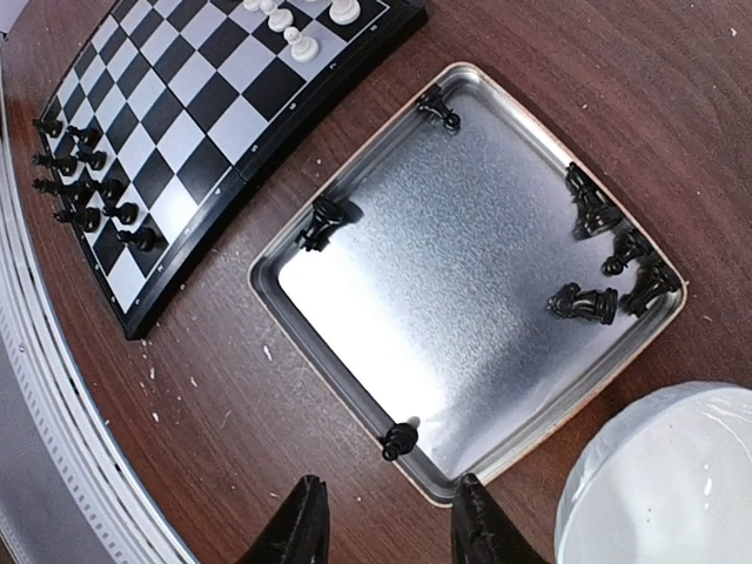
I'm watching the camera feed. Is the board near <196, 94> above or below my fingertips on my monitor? above
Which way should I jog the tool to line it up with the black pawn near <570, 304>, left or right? right
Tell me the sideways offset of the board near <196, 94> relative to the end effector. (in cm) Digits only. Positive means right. -12.2
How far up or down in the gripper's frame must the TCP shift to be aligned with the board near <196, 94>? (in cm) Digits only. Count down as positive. -10.8
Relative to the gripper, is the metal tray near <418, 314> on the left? nope
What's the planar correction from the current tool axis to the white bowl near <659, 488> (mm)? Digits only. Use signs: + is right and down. [+141, +72]
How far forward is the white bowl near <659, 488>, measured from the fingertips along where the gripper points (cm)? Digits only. 3.3
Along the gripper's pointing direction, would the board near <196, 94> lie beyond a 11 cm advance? yep
